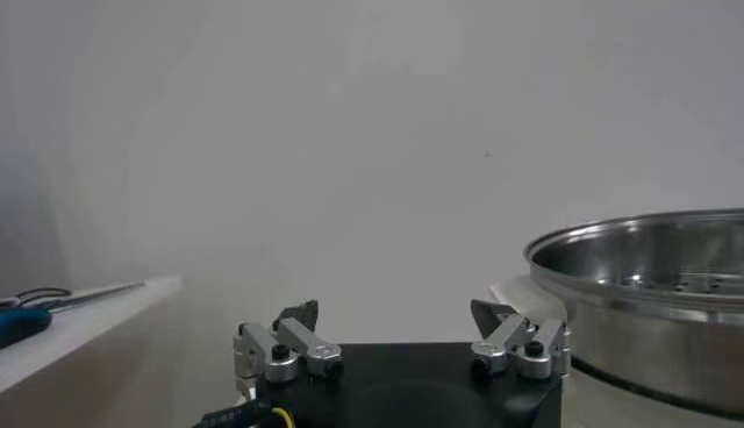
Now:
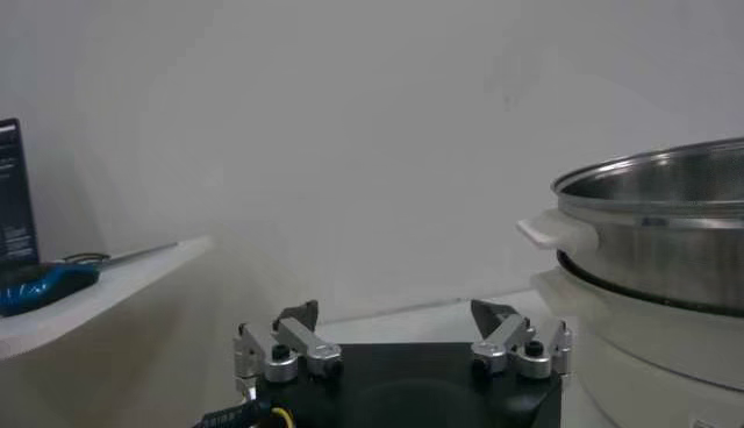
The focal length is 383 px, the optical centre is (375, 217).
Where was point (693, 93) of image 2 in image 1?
[661, 157]
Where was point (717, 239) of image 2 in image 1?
[684, 329]
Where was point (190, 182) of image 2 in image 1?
[163, 218]
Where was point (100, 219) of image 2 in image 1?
[65, 251]
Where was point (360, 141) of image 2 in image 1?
[340, 186]
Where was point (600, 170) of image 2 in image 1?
[572, 234]
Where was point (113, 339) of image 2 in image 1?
[66, 380]
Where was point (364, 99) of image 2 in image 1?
[346, 145]
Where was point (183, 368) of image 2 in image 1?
[140, 413]
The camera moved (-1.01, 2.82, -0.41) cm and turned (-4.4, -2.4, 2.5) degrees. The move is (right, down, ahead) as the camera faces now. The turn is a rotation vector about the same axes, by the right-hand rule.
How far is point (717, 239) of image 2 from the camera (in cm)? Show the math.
Match in image 1: (684, 329)
Lens distortion: small
Corrected for the turn = (684, 329) rotated by (4.4, 2.4, -2.5) degrees = (709, 287)
Disparity in y = 287 - 239 = 48 px
Pixels from centre = 287 - 217 = 70 px
Depth = (focal length * move down - pixels from centre * move ahead) / disparity = (383 * 2.82 - 70 * (-0.41)) / 48 = (1080.06 - (-28.7)) / 48 = 1108.76 / 48 = 23.1 cm
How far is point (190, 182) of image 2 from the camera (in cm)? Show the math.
Match in image 1: (163, 218)
Lens distortion: small
Corrected for the turn = (163, 218) rotated by (4.4, 2.4, -2.5) degrees = (183, 198)
Disparity in y = 198 - 182 = 16 px
Pixels from centre = 198 - 217 = -19 px
Depth = (focal length * move down - pixels from centre * move ahead) / disparity = (383 * 2.82 - (-19) * (-0.41)) / 16 = (1080.06 - 7.79) / 16 = 1072.27 / 16 = 67.0 cm
